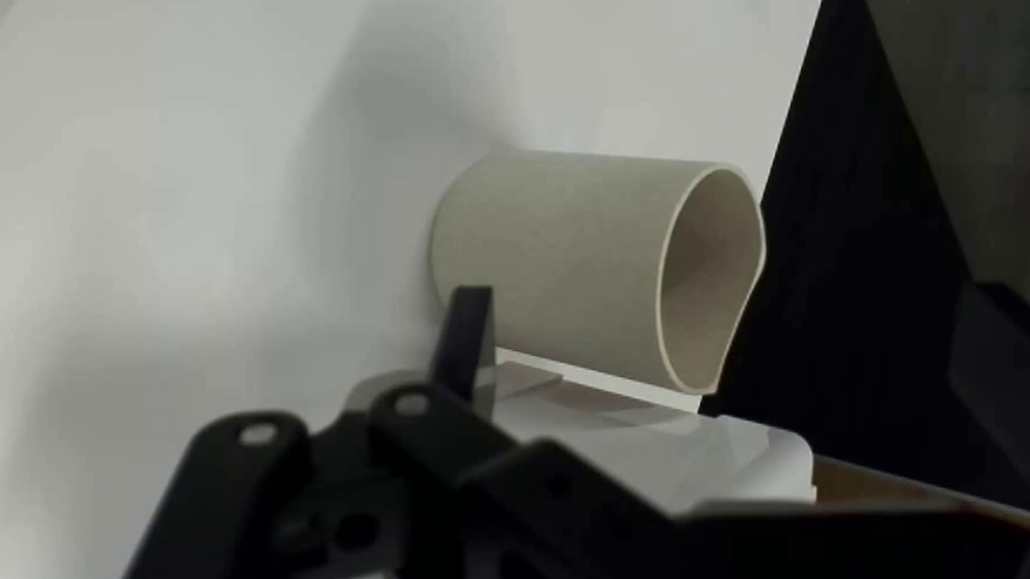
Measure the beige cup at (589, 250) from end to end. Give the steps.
Actual size ≈ 12.1 cm
Edge pixels: (437, 213), (751, 290)
Apparent size = √((751 - 437)² + (290 - 213)²) = 323 px
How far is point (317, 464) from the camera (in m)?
0.109
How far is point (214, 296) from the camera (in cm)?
25.5
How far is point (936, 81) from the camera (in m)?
3.490
